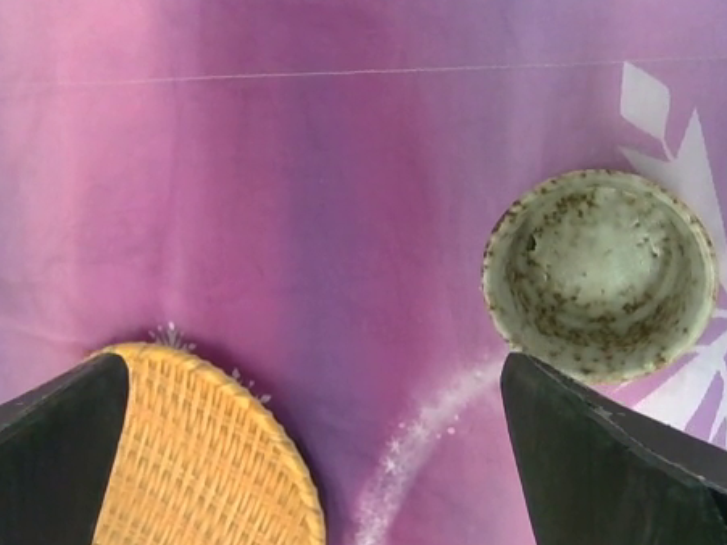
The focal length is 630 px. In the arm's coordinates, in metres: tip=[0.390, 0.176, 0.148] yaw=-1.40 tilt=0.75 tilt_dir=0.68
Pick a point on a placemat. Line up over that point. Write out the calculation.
Placemat: pixel (299, 160)
Where the gripper would land: (443, 263)
Offset right in the picture: about -0.066 m
Offset up in the picture: about 0.040 m
Picture right, in the arm's axes = (cos(yaw), sin(yaw)) = (cos(-1.40), sin(-1.40)) = (0.170, -0.985)
Picture up, in the arm's axes = (-sin(yaw), cos(yaw)) = (0.985, 0.170)
Move = offset right * picture right + offset up * picture up = -0.066 * (0.170, -0.985) + 0.040 * (0.985, 0.170) = (0.028, 0.072) m
Target = tip + move = (0.390, 0.176) + (0.028, 0.072) = (0.418, 0.248) m
Length of the move = sqrt(0.028^2 + 0.072^2) = 0.077 m
Lined up before the move (within 0.02 m)? 0.077 >= 0.02, so no
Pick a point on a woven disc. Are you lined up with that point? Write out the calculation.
Woven disc: pixel (202, 490)
Where the gripper would land: (443, 263)
Offset right in the picture: about -0.128 m
Offset up in the picture: about -0.142 m
Picture right, in the arm's axes = (cos(yaw), sin(yaw)) = (cos(-1.40), sin(-1.40)) = (0.170, -0.985)
Picture up, in the arm's axes = (-sin(yaw), cos(yaw)) = (0.985, 0.170)
Move = offset right * picture right + offset up * picture up = -0.128 * (0.170, -0.985) + (-0.142) * (0.985, 0.170) = (-0.162, 0.102) m
Target = tip + move = (0.390, 0.176) + (-0.162, 0.102) = (0.228, 0.278) m
Length of the move = sqrt((-0.162)^2 + 0.102^2) = 0.191 m
Lined up (within 0.02 m)? 0.191 >= 0.02, so no
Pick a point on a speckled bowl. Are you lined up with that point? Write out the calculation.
Speckled bowl: pixel (602, 274)
Where the gripper would land: (443, 263)
Offset right in the picture: about 0.060 m
Offset up in the picture: about 0.002 m
Picture right, in the arm's axes = (cos(yaw), sin(yaw)) = (cos(-1.40), sin(-1.40)) = (0.170, -0.985)
Picture up, in the arm's axes = (-sin(yaw), cos(yaw)) = (0.985, 0.170)
Move = offset right * picture right + offset up * picture up = 0.060 * (0.170, -0.985) + 0.002 * (0.985, 0.170) = (0.012, -0.059) m
Target = tip + move = (0.390, 0.176) + (0.012, -0.059) = (0.402, 0.117) m
Length of the move = sqrt(0.012^2 + (-0.059)^2) = 0.060 m
Lined up (within 0.02 m)? 0.060 >= 0.02, so no
